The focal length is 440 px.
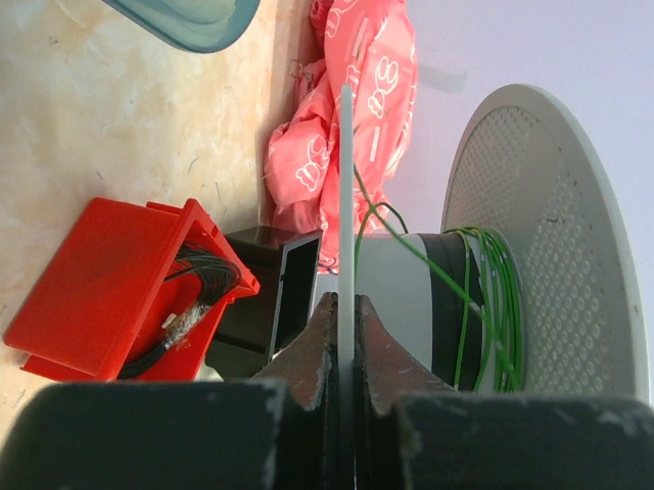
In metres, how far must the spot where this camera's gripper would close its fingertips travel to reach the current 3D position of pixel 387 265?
0.033

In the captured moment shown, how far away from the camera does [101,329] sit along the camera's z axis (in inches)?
9.71

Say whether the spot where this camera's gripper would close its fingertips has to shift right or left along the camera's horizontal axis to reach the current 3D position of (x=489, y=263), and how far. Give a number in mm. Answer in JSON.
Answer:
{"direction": "right", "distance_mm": 53}

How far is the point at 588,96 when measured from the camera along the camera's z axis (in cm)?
70.6

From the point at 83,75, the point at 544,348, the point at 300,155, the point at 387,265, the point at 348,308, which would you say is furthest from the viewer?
the point at 300,155

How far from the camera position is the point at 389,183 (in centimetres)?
84.9

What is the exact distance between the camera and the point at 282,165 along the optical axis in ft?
1.676

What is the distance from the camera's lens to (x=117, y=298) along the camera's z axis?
0.253m

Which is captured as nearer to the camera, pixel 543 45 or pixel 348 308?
pixel 348 308

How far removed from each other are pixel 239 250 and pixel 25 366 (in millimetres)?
217

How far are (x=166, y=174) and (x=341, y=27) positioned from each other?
0.894ft

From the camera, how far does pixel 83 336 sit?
247 mm

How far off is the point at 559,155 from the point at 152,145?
0.979ft

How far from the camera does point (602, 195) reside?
0.334 ft

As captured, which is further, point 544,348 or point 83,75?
point 83,75

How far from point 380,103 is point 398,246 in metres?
0.385

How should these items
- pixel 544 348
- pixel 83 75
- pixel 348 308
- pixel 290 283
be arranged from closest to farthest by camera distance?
pixel 348 308
pixel 544 348
pixel 83 75
pixel 290 283

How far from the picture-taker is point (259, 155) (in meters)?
0.512

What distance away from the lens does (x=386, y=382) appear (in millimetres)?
76

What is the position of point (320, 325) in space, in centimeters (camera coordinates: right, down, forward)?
(-0.2, 2.0, 11.0)

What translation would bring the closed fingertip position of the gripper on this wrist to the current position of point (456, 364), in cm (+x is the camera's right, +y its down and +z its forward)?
(4.0, 2.4, 0.9)

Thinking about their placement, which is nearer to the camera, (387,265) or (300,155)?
(387,265)

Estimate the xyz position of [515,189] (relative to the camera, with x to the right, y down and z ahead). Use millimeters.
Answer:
(65, -19, 150)

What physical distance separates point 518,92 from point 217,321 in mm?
328

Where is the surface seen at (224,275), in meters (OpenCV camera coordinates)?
(-0.080, 0.024, 0.348)

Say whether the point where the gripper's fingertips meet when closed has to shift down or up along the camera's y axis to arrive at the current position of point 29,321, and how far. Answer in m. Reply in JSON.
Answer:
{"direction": "down", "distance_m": 0.024}

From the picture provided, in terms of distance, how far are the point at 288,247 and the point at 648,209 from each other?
64.4 centimetres
